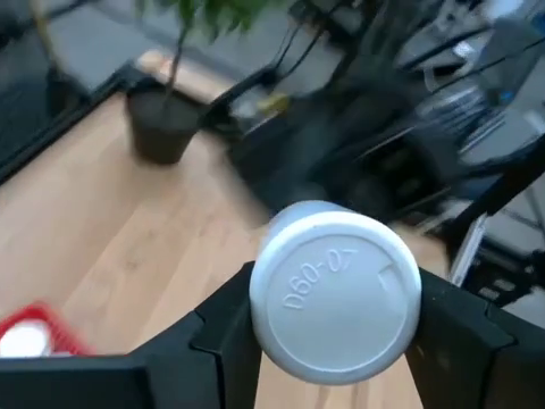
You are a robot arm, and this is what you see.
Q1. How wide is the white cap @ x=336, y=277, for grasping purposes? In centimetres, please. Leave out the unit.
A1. 3.8

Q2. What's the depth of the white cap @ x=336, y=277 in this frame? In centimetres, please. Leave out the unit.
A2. 8.3

